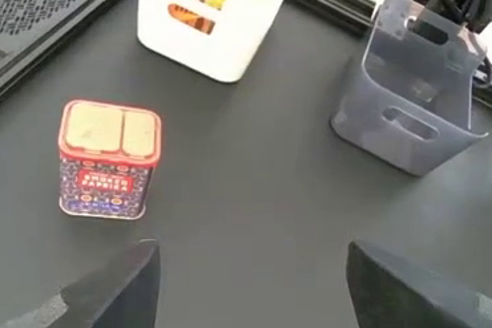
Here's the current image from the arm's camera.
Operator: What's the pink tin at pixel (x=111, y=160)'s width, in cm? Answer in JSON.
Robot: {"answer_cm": 6.2}
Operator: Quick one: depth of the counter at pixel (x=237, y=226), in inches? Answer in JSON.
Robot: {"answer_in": 14.7}
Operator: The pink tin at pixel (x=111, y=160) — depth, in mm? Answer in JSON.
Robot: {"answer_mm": 279}
